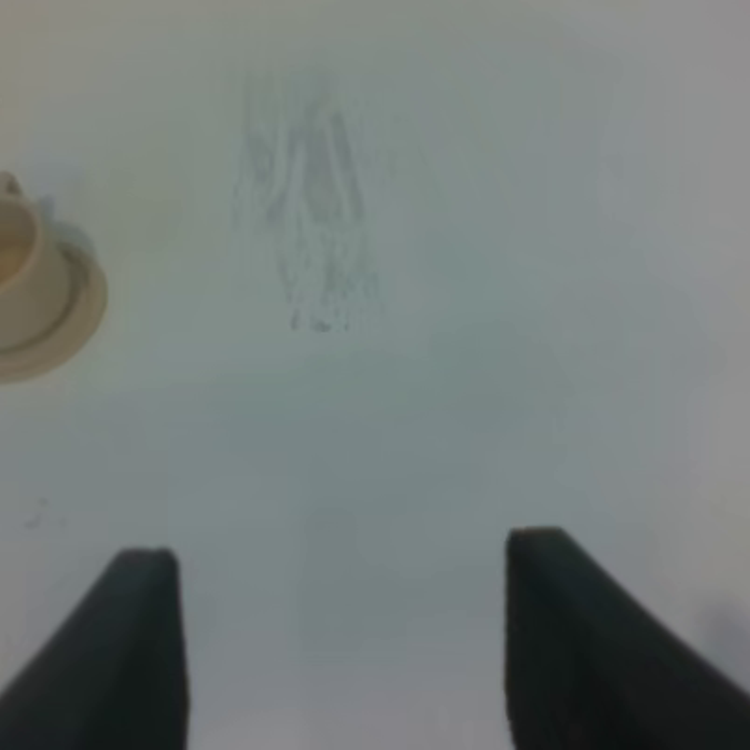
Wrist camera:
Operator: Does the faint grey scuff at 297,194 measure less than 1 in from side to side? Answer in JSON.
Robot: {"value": false}
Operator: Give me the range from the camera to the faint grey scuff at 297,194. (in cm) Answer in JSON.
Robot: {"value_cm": 51.6}
